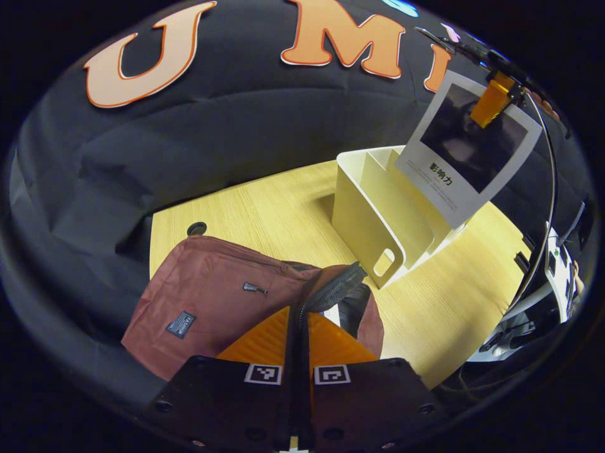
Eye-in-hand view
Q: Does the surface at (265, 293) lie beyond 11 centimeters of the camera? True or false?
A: true
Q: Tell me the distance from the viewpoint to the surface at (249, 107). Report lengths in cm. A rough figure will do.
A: 37 centimeters
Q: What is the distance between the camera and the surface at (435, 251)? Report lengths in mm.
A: 396 millimeters
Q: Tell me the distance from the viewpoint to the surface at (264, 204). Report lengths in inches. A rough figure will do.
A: 21 inches
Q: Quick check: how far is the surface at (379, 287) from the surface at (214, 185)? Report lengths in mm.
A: 507 millimeters
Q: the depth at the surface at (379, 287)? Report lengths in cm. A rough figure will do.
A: 35 centimeters
